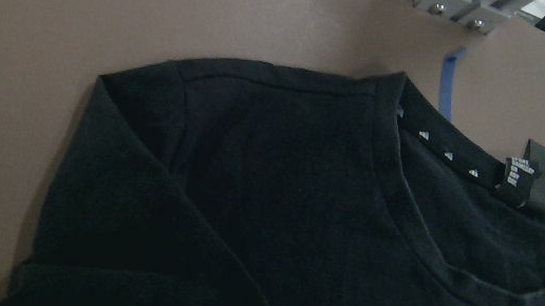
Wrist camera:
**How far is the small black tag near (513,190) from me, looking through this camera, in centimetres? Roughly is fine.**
Approximately 30 centimetres.

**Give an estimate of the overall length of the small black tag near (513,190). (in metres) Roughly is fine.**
Approximately 0.03 metres.

